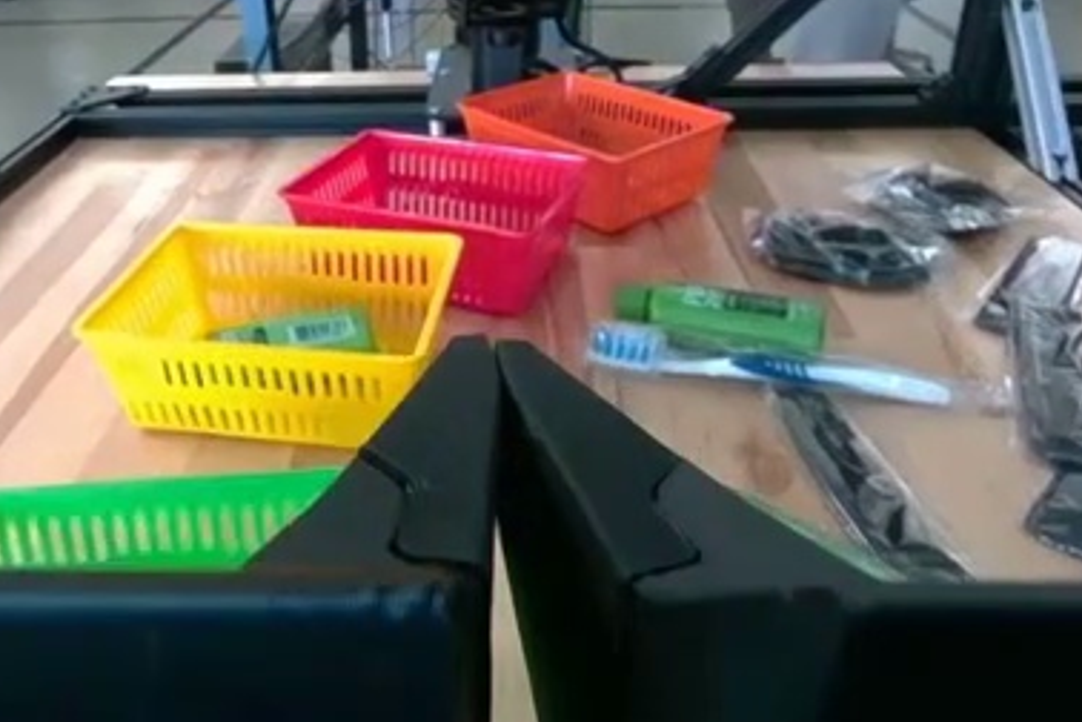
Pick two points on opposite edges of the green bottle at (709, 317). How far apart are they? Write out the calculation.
Real size ≈ 9.6 cm
Edges: (617, 306), (822, 332)
Size in pixels = √((822 − 617)² + (332 − 306)²) = 207 px
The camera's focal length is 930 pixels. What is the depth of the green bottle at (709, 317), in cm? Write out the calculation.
Distance from the camera = focal length × real size ÷ size in pixels = 930 × 9.6 ÷ 207 = 43.1 cm
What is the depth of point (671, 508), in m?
0.066
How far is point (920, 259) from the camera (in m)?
0.510
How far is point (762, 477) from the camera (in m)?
0.370
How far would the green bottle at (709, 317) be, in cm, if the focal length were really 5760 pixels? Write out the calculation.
Distance from the camera = focal length × real size ÷ size in pixels = 5760 × 9.6 ÷ 207 = 267.1 cm
